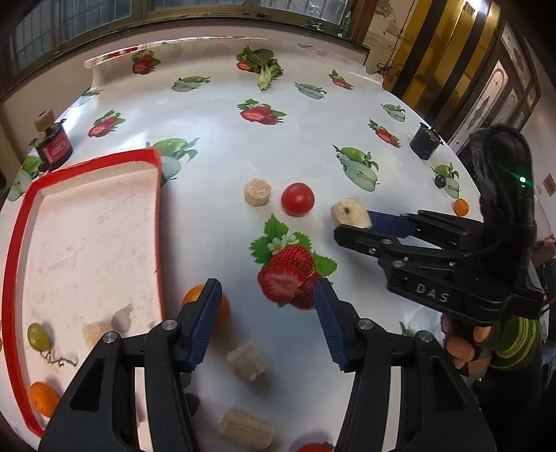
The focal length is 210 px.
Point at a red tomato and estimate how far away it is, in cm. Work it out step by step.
Pixel: (298, 198)
Edges: (290, 184), (305, 214)
Apparent size = √((305 − 290)² + (214 − 184)²) = 34 px
Physical size ≈ 3.2 cm
Distance from the camera = focal length × physical size / apparent size = 210 × 3.2 / 34 = 19.8 cm
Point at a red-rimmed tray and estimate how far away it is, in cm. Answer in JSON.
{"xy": [116, 167], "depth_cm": 19.5}
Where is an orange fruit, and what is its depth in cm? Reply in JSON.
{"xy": [194, 291], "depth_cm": 14.1}
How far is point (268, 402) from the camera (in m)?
0.125
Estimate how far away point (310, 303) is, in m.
0.173
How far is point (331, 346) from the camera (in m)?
0.081
